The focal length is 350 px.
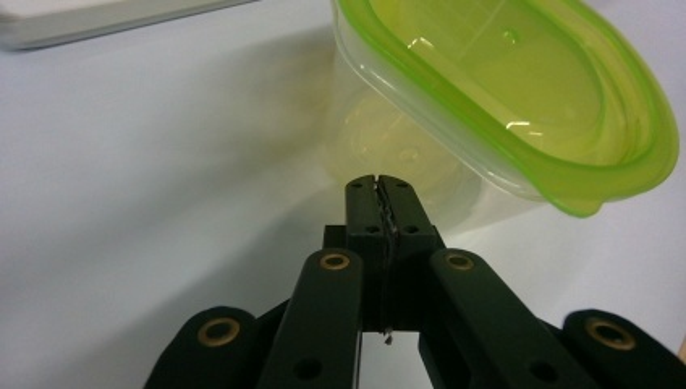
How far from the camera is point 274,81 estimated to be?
0.144 m

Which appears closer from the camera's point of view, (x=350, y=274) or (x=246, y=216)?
(x=350, y=274)

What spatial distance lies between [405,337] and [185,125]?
0.103 meters

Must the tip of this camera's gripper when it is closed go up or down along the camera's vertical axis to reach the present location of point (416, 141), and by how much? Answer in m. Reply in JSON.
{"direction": "up", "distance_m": 0.029}

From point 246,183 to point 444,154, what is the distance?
0.079m

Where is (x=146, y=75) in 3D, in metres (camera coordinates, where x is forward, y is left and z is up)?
(0.129, 0.073, 0.044)

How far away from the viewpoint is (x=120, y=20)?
13.0cm

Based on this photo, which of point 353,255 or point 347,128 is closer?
point 353,255

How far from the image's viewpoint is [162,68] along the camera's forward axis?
132mm

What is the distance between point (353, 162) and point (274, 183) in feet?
0.096

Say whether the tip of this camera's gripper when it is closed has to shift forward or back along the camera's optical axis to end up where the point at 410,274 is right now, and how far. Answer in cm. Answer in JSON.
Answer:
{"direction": "back", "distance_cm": 3.4}

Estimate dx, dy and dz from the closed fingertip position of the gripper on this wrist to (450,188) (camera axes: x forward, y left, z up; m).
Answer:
(0.023, -0.032, 0.010)

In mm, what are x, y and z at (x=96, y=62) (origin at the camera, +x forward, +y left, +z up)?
(125, 89, 48)

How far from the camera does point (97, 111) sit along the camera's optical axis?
11.7cm

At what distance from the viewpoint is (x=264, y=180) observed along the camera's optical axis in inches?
4.86

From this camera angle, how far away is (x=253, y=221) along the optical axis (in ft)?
0.380

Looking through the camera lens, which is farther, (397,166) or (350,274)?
(397,166)

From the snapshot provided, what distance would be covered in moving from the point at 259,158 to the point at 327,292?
7.6 cm

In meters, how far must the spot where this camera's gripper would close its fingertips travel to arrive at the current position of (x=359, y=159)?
0.026

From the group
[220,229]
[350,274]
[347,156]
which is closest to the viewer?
[350,274]

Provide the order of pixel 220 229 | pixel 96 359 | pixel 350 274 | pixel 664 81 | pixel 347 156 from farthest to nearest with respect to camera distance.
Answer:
pixel 664 81 > pixel 347 156 > pixel 220 229 > pixel 96 359 > pixel 350 274

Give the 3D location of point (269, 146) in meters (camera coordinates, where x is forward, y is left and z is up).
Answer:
(0.130, 0.027, 0.018)

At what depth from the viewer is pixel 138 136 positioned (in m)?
0.117

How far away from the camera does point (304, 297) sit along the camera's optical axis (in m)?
0.062

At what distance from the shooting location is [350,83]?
6.09 inches

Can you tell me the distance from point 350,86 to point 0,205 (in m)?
0.124

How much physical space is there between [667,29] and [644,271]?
23.7 cm
